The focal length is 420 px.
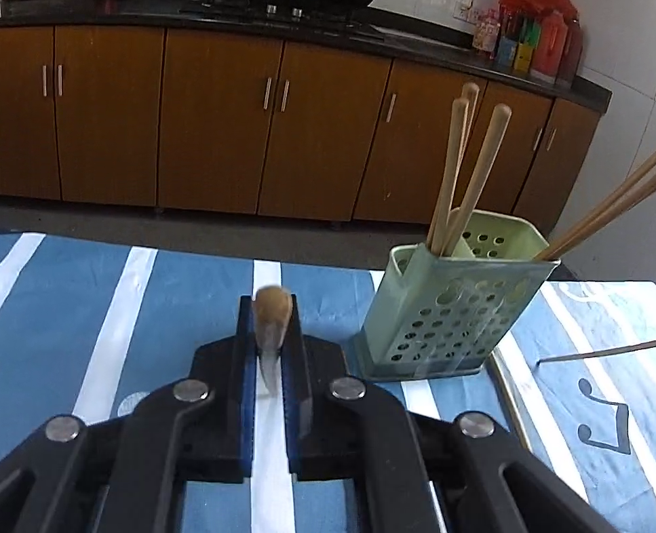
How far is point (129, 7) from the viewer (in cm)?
111.2

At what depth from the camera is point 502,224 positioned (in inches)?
13.80

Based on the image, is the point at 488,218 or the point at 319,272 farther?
the point at 319,272

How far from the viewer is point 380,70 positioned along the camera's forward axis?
1332 millimetres

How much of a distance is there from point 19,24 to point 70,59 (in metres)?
0.238

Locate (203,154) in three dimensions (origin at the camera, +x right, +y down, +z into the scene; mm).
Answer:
(-438, -393, 1393)

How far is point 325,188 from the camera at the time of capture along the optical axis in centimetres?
159.9

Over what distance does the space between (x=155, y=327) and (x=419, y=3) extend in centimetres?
199.7

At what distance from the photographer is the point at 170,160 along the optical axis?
137.2 centimetres

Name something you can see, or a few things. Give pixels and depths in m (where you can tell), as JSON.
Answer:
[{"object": "wooden chopstick", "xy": [273, 327]}, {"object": "green perforated utensil holder", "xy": [452, 314], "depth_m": 0.324}]

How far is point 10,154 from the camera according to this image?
1184 millimetres

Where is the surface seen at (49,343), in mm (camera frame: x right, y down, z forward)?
(-232, 75, 295)

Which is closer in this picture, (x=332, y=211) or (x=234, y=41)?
(x=234, y=41)

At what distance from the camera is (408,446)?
64 millimetres

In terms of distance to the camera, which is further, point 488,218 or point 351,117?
point 351,117

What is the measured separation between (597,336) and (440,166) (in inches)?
49.78

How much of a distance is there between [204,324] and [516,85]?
1.624 m

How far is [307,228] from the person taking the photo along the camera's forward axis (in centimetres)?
170.8
